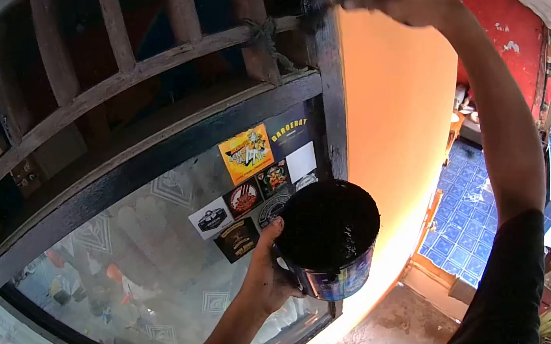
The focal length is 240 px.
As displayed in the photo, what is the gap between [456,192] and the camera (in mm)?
2114

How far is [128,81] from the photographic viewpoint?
7.50 inches

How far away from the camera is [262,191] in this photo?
390 mm

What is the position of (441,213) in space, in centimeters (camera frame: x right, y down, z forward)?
(163.8, 42.6, 197.6)

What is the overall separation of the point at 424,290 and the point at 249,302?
1.754m

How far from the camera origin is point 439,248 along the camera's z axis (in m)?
1.725

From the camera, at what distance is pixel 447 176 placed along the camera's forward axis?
2.295m

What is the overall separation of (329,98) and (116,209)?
38.0cm

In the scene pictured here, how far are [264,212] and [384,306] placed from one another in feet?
5.299

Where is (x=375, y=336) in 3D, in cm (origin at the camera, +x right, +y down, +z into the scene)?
(71.3, 121.8, 135.9)

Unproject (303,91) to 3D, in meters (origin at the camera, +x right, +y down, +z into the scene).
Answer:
(0.039, -0.113, 0.328)

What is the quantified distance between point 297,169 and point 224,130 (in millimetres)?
166

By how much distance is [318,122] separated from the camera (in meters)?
0.385

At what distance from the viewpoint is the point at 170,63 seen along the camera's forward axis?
209 mm

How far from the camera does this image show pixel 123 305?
1576 millimetres

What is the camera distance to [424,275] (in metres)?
1.360
